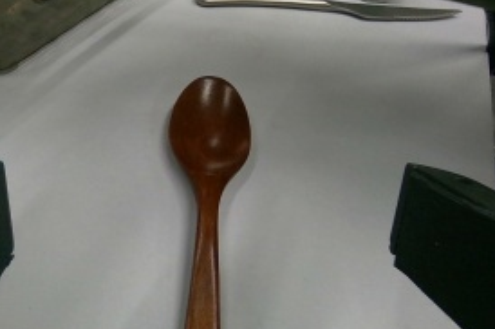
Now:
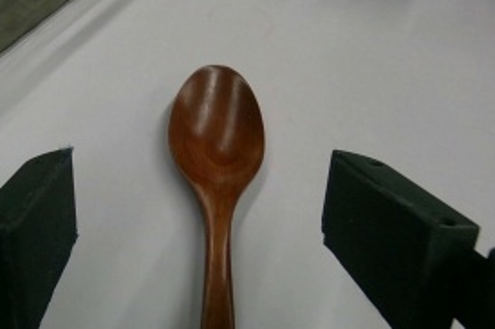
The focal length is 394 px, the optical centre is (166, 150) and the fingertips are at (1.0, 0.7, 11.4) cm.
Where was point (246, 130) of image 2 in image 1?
[234, 130]
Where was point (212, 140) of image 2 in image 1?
[205, 136]
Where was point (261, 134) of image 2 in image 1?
[247, 134]
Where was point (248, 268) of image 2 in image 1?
[235, 240]
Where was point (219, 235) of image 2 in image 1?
[208, 211]
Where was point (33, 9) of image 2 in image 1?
[55, 24]
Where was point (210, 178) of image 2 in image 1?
[202, 166]
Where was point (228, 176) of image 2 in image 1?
[218, 165]
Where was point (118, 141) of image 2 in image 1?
[124, 136]
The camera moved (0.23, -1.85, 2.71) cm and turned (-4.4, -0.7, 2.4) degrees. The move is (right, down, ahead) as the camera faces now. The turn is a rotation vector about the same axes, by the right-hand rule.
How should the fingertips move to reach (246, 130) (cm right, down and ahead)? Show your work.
Match in image 1: (234, 130)
Lens distortion: small
Corrected for the turn = (234, 130) rotated by (4.4, 0.7, -2.4) degrees = (238, 96)
Parallax in y = 96 - 130 = -34 px
Pixels from centre = 96 - 150 = -54 px
Depth = (focal length * move down - pixels from centre * move ahead) / parallax = (394 * (-1.85) - (-54) * 2.71) / (-34) = (-728.9 - (-146.34)) / (-34) = -582.56 / (-34) = 17.1 cm
Right of the camera = (x - centre x) * depth / focal length = (246 - 166) * 17.1 / 394 = 3.5 cm
Down from the camera = (y - centre y) * depth / focal length = (130 - 150) * 17.1 / 394 = -0.9 cm
Offset = (right, down, depth) - fingertips = (3.5, -0.9, 17.1) - (1.0, 0.7, 11.4) = (2.5, -1.6, 5.7) cm
Between the fingers? no
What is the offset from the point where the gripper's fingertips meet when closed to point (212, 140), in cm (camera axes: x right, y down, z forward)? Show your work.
Match in image 1: (205, 136)
Lens distortion: small
Corrected for the turn = (205, 136) rotated by (4.4, 0.7, -2.4) degrees = (209, 104)
Parallax in y = 104 - 140 = -36 px
Pixels from centre = 104 - 150 = -46 px
Depth = (focal length * move down - pixels from centre * move ahead) / parallax = (394 * (-1.85) - (-46) * 2.71) / (-36) = (-728.9 - (-124.66)) / (-36) = -604.24 / (-36) = 16.8 cm
Right of the camera = (x - centre x) * depth / focal length = (212 - 166) * 16.8 / 394 = 2.0 cm
Down from the camera = (y - centre y) * depth / focal length = (140 - 150) * 16.8 / 394 = -0.4 cm
Offset = (right, down, depth) - fingertips = (2.0, -0.4, 16.8) - (1.0, 0.7, 11.4) = (1.0, -1.1, 5.4) cm
Between the fingers? no
